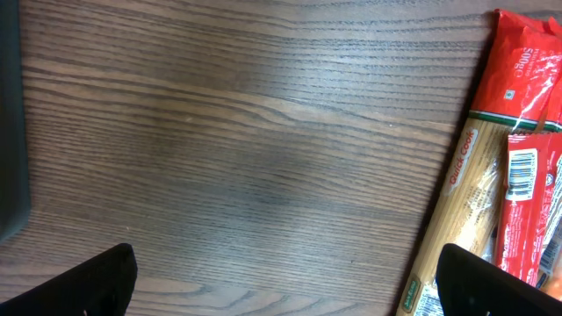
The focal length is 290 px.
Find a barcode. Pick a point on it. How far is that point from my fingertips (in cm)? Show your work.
Where the fingertips would meet: at (279, 259), depth: about 9.5 cm
Barcode: at (522, 169), depth: about 17.3 cm
Ahead = object depth - fingertip depth = 17.3 - 9.5 = 7.8 cm
Right of the fingertips: about 14.8 cm
Down from the fingertips: about -2.7 cm
Straight-line distance = sqrt(ahead^2 + right^2 + down^2) = sqrt(7.8^2 + 14.8^2 + (-2.7)^2) = 16.9 cm
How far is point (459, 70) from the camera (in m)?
0.198
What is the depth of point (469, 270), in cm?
7.3
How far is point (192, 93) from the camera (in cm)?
19.8
